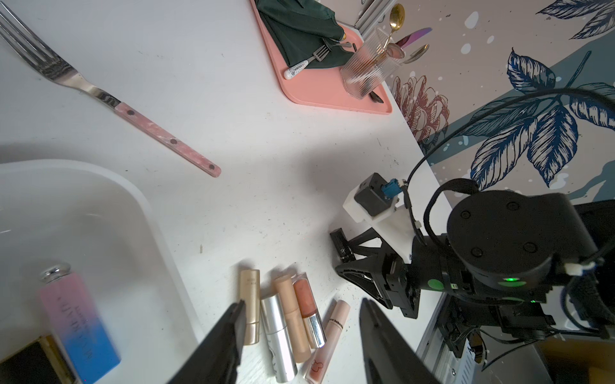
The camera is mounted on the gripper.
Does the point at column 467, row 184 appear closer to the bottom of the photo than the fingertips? No.
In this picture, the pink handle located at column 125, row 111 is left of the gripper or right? In this image, the pink handle sits on the gripper's left.
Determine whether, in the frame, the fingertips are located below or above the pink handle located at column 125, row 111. The fingertips appear below the pink handle located at column 125, row 111 in the frame.
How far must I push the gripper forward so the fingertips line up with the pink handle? The along-axis distance from the fingertips to the pink handle works out to 6.6 inches.
